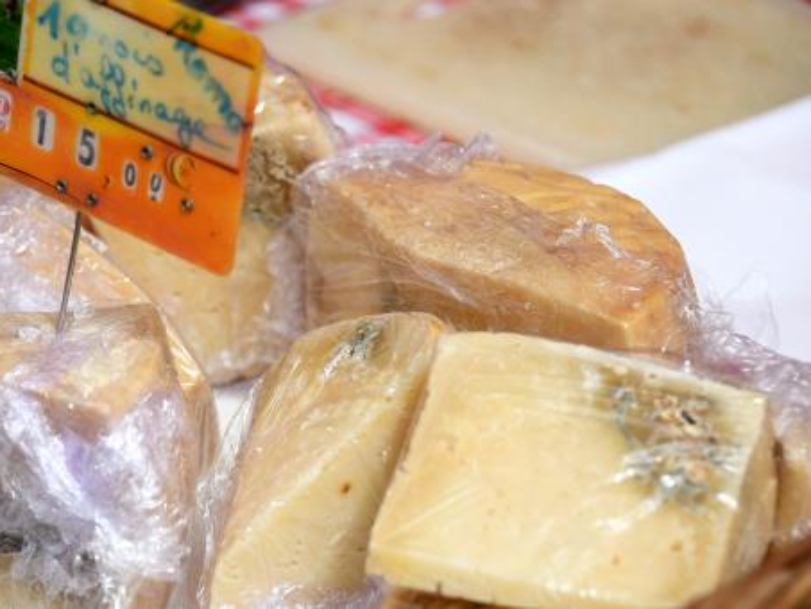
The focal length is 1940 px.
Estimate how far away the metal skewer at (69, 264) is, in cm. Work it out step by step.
Edges: (79, 211), (59, 331)
Actual span ≈ 3.9 cm
Span in the image = sqrt((79 - 59)^2 + (331 - 211)^2) = 122 px
Depth = focal length * actual span / span in the image = 1940 * 3.9 / 122 = 62.0 cm
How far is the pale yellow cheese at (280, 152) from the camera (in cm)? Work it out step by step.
Edges: (150, 298), (338, 130)
Actual span ≈ 10.1 cm
Span in the image = sqrt((338 - 150)^2 + (298 - 130)^2) = 252 px
Depth = focal length * actual span / span in the image = 1940 * 10.1 / 252 = 77.8 cm
